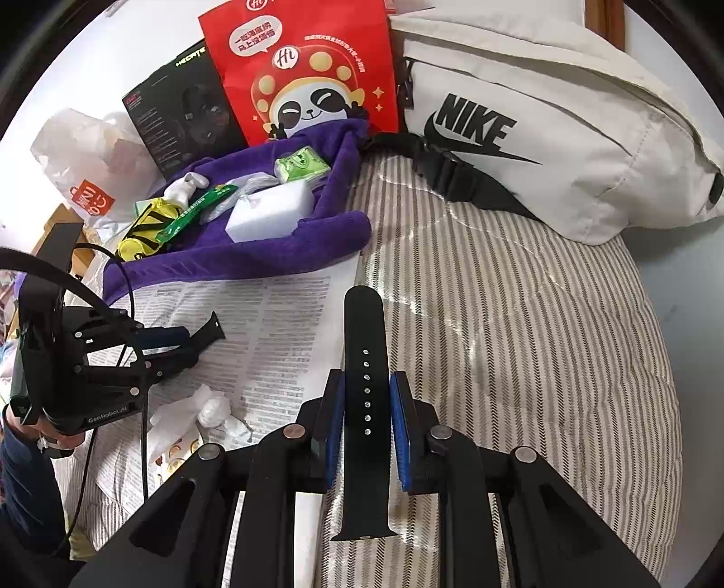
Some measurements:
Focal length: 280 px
(1) Where in the image do you see the striped bedding, and how far from the camera (in centimeters)?
Solution: (520, 339), 17.0 centimeters
(2) Judging by depth only, is the black box nearer to the viewer than pixel (462, 443)? (yes/no)
Solution: no
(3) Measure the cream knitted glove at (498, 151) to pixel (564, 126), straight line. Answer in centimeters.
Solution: The camera can't see the cream knitted glove from here.
(4) What's the 3D distance pixel (461, 145) to the white Nike bag at (565, 149) (centimeters)?
Solution: I'd say 11.3 centimeters.
(5) Give the pixel coordinates of a strap.
Solution: (210, 333)
(6) How distant is pixel (551, 280) from pixel (275, 305) (centimeters)?
Solution: 22.6 centimeters
(7) depth from camera for pixel (158, 372)
Answer in centimeters.
Solution: Somewhere near 16.6 centimeters.
